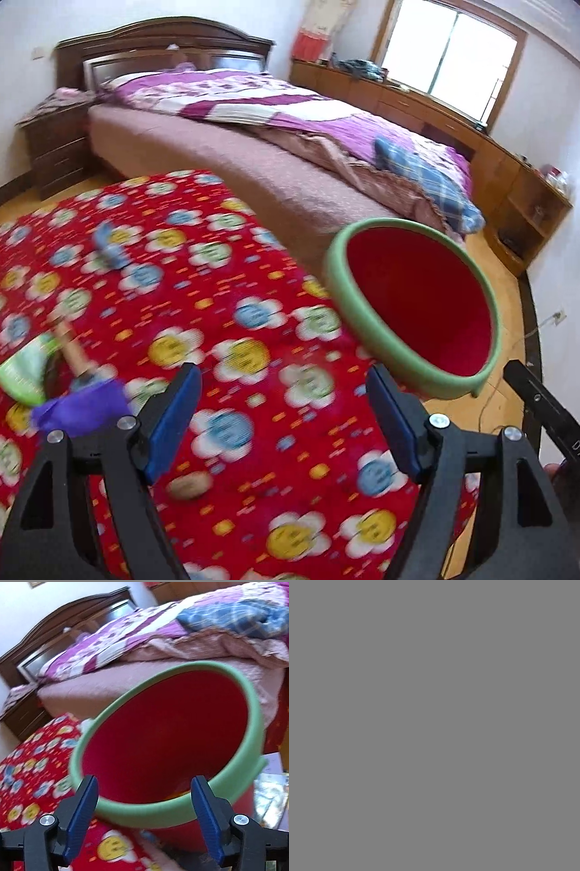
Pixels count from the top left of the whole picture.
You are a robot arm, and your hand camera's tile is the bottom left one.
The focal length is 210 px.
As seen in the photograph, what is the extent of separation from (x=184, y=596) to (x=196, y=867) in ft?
10.724

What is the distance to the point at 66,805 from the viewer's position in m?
0.086

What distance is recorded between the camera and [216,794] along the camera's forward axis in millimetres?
156

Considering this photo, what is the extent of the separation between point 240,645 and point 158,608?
6.345 ft

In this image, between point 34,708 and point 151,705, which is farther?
point 34,708

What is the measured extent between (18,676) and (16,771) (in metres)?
1.907

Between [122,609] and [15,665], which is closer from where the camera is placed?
[15,665]

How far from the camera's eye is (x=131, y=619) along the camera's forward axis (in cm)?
209.9

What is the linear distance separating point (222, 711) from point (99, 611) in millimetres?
2630

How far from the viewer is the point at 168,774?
0.419m

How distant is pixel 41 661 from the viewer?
1923 millimetres

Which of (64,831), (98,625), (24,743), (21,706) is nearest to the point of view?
(64,831)

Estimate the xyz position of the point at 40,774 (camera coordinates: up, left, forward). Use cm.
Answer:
(-8.4, 18.2, 33.0)

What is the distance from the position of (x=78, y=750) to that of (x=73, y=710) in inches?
42.21

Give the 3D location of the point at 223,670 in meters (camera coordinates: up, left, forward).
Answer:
(0.072, -0.103, 0.253)

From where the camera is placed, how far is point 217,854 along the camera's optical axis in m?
0.064

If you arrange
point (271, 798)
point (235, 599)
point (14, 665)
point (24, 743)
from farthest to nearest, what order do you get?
point (14, 665), point (235, 599), point (24, 743), point (271, 798)

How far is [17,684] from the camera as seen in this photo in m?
1.878

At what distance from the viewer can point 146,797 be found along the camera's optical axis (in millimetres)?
392

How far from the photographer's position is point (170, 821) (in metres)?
0.163

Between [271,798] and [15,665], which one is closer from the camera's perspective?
[271,798]

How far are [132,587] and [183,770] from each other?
3196 mm

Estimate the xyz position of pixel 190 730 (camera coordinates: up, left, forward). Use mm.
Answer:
(-7, -83, 368)
